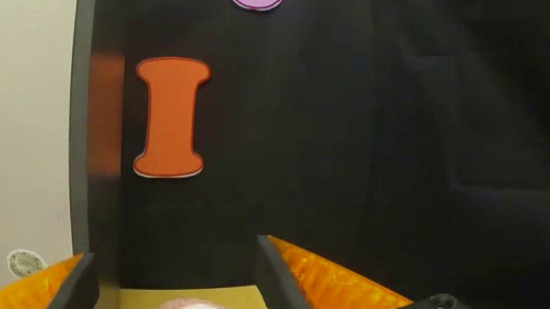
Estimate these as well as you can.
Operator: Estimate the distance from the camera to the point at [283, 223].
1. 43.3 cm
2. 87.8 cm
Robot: 2. 87.8 cm
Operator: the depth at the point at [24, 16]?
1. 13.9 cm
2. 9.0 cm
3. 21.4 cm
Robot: 3. 21.4 cm
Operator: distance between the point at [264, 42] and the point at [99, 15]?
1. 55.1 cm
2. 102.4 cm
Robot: 1. 55.1 cm
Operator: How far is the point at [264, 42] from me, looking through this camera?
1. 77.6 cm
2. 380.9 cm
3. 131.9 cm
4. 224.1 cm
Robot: 1. 77.6 cm
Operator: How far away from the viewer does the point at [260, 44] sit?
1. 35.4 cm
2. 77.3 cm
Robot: 2. 77.3 cm
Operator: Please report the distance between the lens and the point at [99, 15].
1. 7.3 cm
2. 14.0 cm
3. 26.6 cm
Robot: 3. 26.6 cm
